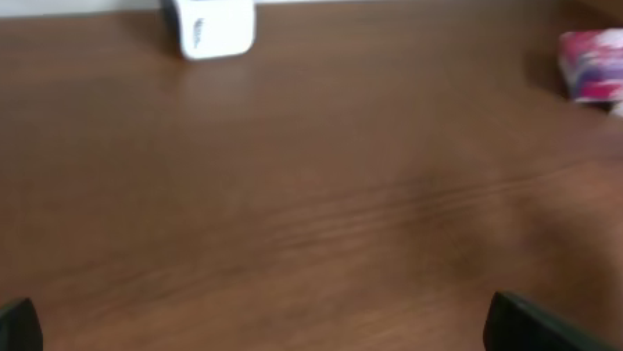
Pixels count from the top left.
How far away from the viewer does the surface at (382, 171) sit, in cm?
44.0 centimeters

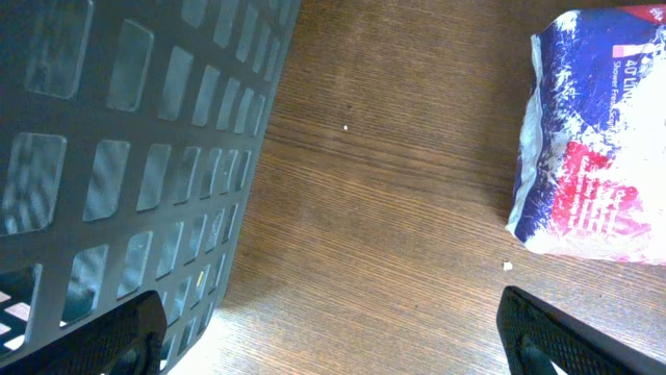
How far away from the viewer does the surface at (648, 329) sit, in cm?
22.1 centimeters

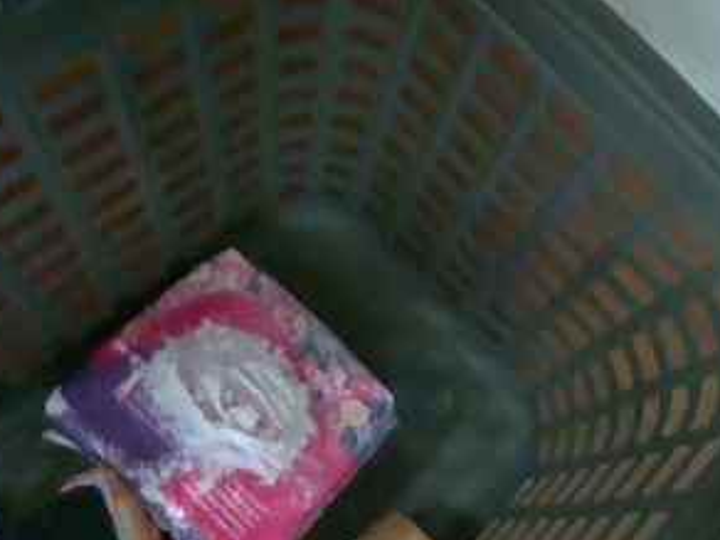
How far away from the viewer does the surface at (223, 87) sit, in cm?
38.1 centimeters

